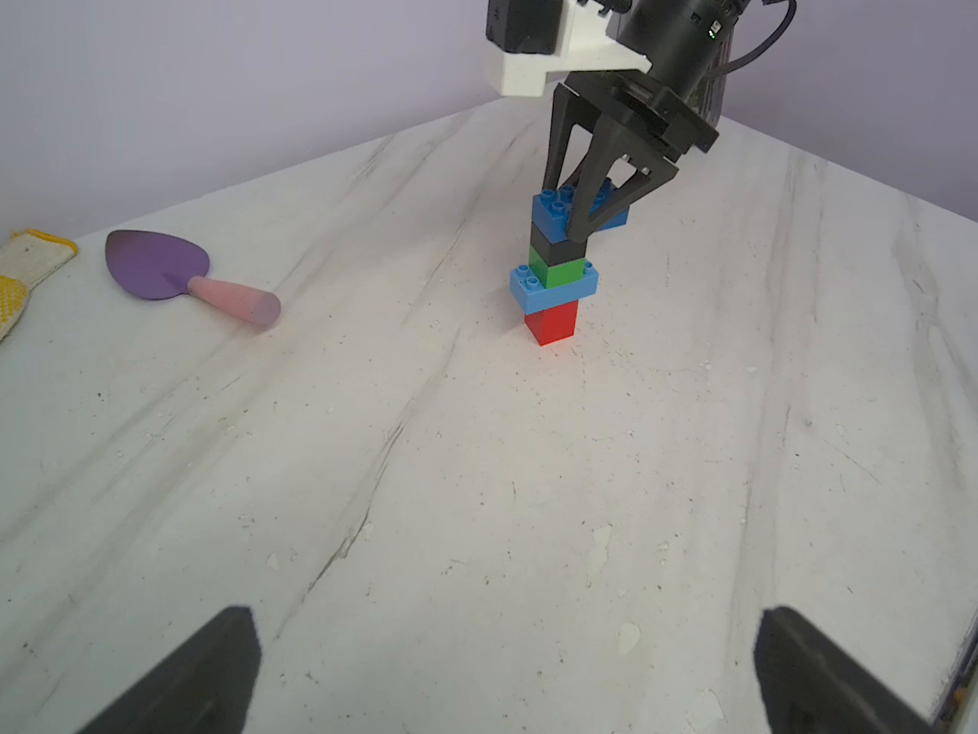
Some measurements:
end effector aim correction toward the darker top bar at (551, 208) - right by 2.4 centimetres / up by 0.8 centimetres
fingertips to the darker top bar at (551, 208) along approach axis - 30.1 centimetres
